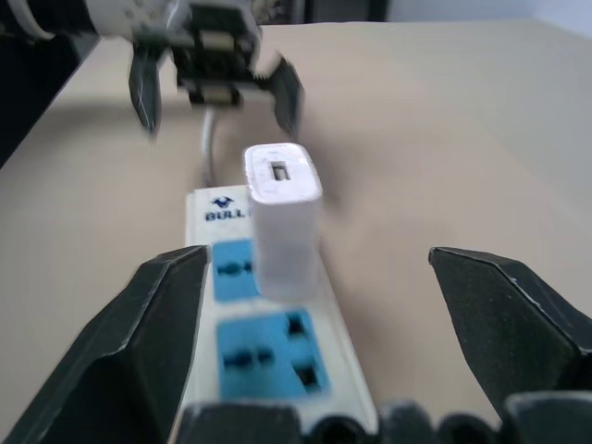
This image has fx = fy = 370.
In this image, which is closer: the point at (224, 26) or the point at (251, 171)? the point at (251, 171)
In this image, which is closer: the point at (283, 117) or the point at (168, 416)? the point at (168, 416)
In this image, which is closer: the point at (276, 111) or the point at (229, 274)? the point at (229, 274)
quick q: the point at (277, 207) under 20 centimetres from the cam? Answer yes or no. yes
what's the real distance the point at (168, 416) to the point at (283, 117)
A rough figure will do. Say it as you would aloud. twenty centimetres
